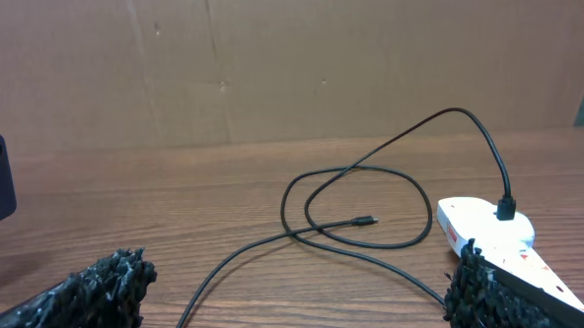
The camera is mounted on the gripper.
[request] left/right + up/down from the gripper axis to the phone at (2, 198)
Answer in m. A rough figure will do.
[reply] The gripper should go 0.26 metres left and 0.08 metres down.
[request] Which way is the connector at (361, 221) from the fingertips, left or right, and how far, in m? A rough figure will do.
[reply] 0.07 metres right, approximately.
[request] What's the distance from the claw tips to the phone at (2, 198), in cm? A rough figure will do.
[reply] About 31 centimetres.
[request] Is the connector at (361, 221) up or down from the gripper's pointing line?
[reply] It's down.
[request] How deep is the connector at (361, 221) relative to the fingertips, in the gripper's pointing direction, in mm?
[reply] Roughly 248 millimetres.
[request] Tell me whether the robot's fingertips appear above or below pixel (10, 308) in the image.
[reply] The robot's fingertips appear above pixel (10, 308) in the image.
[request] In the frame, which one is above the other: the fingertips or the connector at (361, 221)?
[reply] The connector at (361, 221) appears above the fingertips in the frame.
